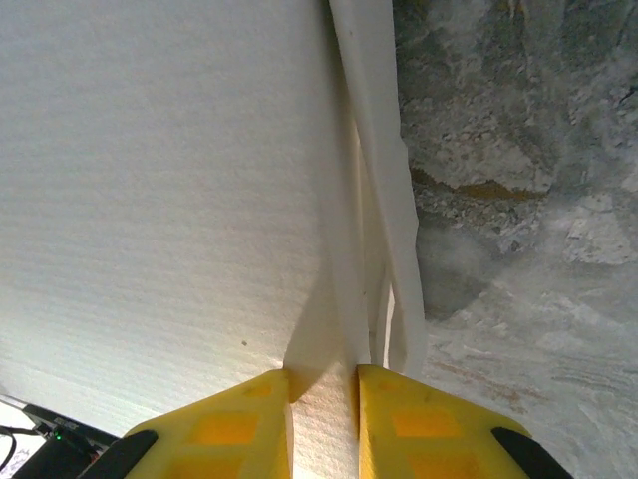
1. Guess how far the spot at pixel column 493, row 212 is from the lens. [inches] Number only.
3.9
2. does the spot at pixel column 544, row 360 sit further than 10 in away from the lens
no
3. Please determine how far apart the spot at pixel column 320, row 214 and the spot at pixel column 499, row 259 are. [inches] Number only.
2.2
4. Which one is more distant from the lens: the spot at pixel column 499, row 259 or the spot at pixel column 554, row 154?
spot at pixel column 499, row 259
5. Can you measure the spot at pixel column 580, row 108 to the spot at pixel column 554, row 154 (inches)? Number only.
0.4
6. Tell me how far into the scene the spot at pixel column 580, row 108 sits, measured from the camera. [inches] Number only.
3.1
7. Where along the depth axis is the spot at pixel column 320, row 214, counting from the camera (inches)? Number only.
3.4
